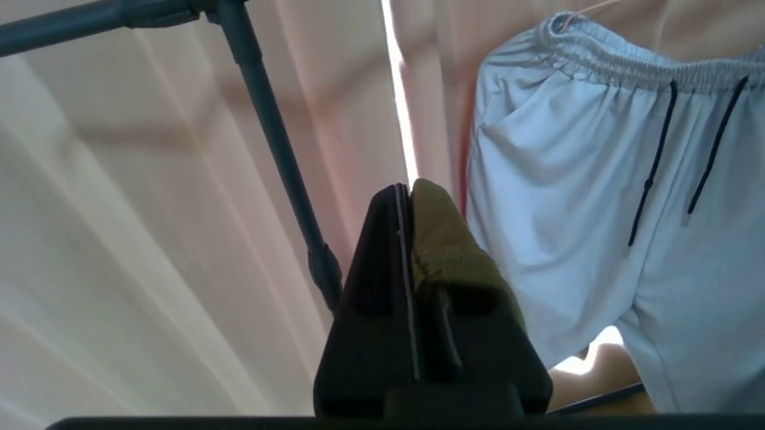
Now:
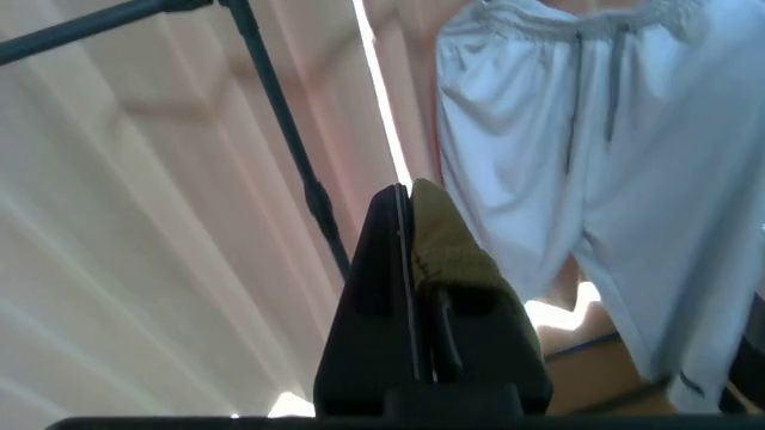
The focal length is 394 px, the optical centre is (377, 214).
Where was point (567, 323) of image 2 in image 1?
[578, 368]
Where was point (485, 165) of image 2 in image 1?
[522, 218]
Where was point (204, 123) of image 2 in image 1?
[186, 151]
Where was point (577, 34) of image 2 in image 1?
[672, 83]
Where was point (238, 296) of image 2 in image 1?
[219, 344]
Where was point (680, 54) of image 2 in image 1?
out of view
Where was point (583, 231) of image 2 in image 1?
[634, 304]
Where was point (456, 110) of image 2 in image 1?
[494, 152]
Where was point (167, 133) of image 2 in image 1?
[138, 164]
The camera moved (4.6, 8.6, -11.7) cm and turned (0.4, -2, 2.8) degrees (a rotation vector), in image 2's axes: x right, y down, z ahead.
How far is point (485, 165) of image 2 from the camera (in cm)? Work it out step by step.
Same point in image 1: (522, 218)
Lens distortion: small
Without the rotation = (522, 218) rotated by (-0.4, 2, -2.8) degrees = (538, 213)
Parallax in x = 538 - 485 = 53 px
Pixels from centre = 538 - 377 = 161 px
Depth = (focal length * move right - pixels from centre * move ahead) / parallax = (394 * 4.6 - 161 * (-11.7)) / 53 = (1812.4 - (-1883.7)) / 53 = 3696.1 / 53 = 69.7 cm
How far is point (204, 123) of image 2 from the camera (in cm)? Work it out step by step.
Same point in image 1: (186, 151)
Lens distortion: small
Without the rotation = (186, 151) rotated by (-0.4, 2, -2.8) degrees = (200, 164)
Parallax in y = 164 - 123 = 41 px
Pixels from centre = 164 - 214 = -50 px
Depth = (focal length * move down - pixels from centre * move ahead) / parallax = (394 * 8.6 - (-50) * (-11.7)) / 41 = (3388.4 - 585) / 41 = 2803.4 / 41 = 68.4 cm
